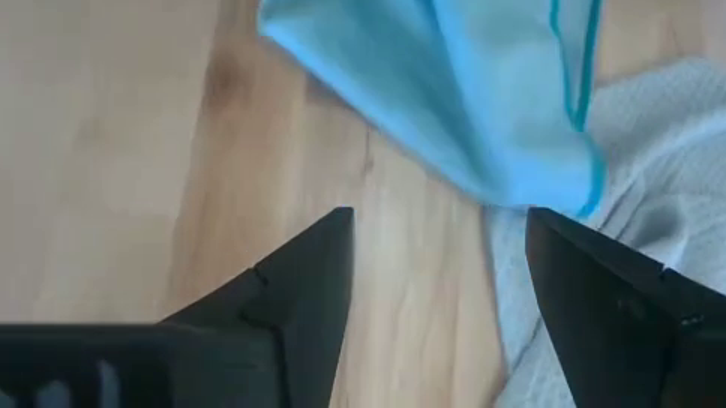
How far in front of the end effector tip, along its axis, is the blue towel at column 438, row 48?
14.6 centimeters

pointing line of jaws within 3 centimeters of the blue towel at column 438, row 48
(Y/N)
Y

